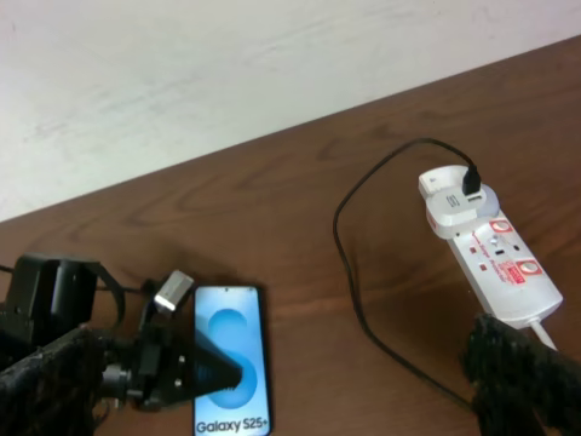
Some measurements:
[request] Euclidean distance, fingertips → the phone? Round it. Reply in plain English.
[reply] The phone sits 34 centimeters from the gripper's fingertips.
